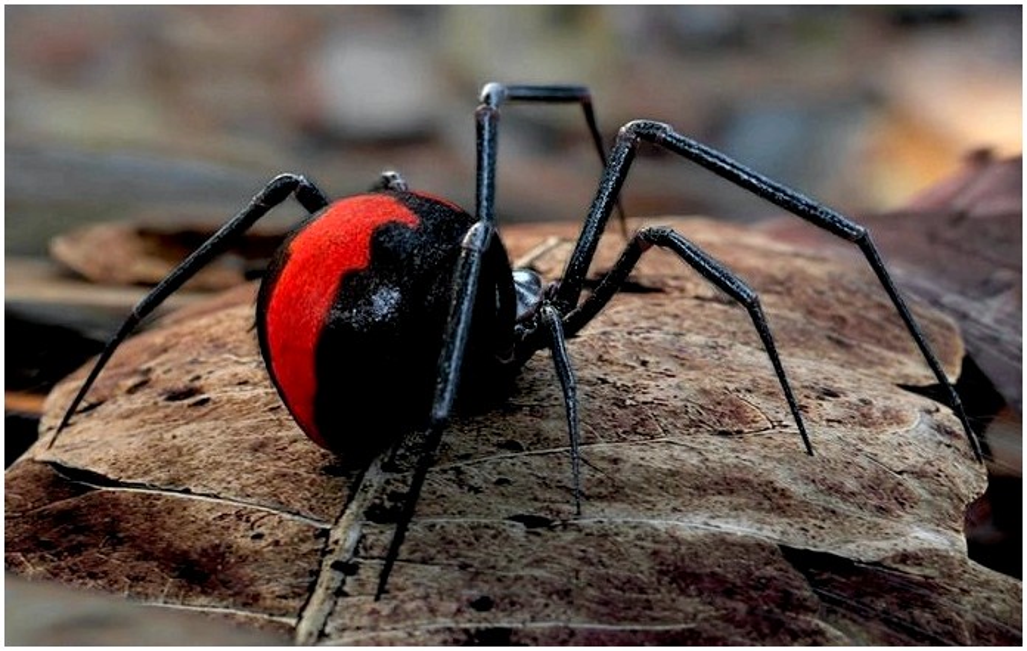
Could you estimate how far the spider at (456,297) is from the camera? Use a full sentence.
Answer:
Measured from the camera, the spider at (456,297) is 6.7 centimetres away.
What's the distance between the spider at (456,297) and the point at (815,473)? Use a full sentence.
Answer:
The segment joining the spider at (456,297) and the point at (815,473) has a length of 1.3 centimetres.
What's the distance between the point at (207,378) and the point at (335,293)? Use a full sentence.
Answer:
The segment joining the point at (207,378) and the point at (335,293) has a length of 0.9 centimetres.
Could you estimate how far the point at (363,275) is from the camera? Use a full sentence.
Answer:
From the lens, the point at (363,275) is about 6.9 centimetres away.
Is the point at (335,293) less than 4 centimetres out from the lens? Yes or no?
Answer:
no
Along the viewing direction, how far away is the point at (207,378)? Use a full sentence.
Answer:
The camera is separated from the point at (207,378) by 7.6 centimetres.
